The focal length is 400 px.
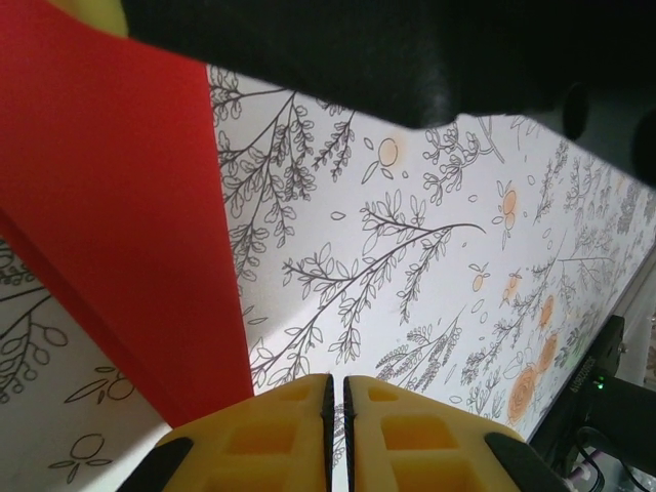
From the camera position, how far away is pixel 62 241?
7.0 centimetres

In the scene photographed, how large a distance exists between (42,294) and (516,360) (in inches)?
9.47

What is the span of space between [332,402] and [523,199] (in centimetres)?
16.6

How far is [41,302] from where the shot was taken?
0.236 feet

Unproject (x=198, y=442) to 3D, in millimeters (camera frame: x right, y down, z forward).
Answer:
(-21, 31, 63)

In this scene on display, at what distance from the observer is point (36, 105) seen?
6.4cm

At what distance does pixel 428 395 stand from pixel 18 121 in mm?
168

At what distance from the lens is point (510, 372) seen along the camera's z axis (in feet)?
0.78

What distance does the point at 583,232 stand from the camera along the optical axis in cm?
27.9

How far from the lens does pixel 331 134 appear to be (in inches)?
4.34

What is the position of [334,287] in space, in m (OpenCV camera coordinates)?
(0.001, 0.012, 0.122)

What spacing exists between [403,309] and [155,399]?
90 mm

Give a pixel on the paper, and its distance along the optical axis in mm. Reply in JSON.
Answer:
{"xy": [113, 227], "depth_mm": 74}

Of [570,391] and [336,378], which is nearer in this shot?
[336,378]

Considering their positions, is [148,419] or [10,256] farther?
[148,419]

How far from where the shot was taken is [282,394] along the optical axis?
0.259 feet

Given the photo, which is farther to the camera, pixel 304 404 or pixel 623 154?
pixel 304 404

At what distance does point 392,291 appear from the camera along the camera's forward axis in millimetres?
142
